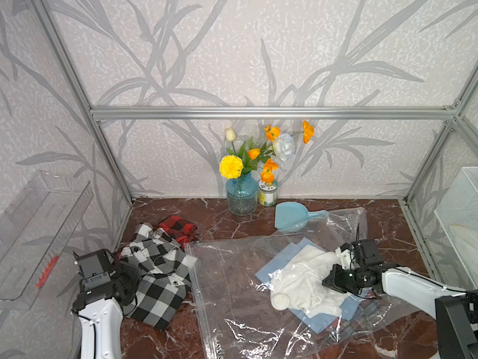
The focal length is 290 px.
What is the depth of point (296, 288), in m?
0.921
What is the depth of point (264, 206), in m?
1.208
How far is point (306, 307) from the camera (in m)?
0.849
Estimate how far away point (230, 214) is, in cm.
118.5
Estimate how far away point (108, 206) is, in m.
1.123
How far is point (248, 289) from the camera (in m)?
0.897
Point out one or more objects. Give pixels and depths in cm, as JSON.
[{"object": "small white lidded jar", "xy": [267, 197], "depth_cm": 117.5}, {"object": "blue glass flower vase", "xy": [242, 200], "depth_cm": 110.0}]
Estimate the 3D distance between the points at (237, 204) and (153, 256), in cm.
37.3
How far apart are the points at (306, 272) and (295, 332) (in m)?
0.195
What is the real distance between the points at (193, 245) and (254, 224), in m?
0.262
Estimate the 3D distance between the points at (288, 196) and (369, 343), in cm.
65.1
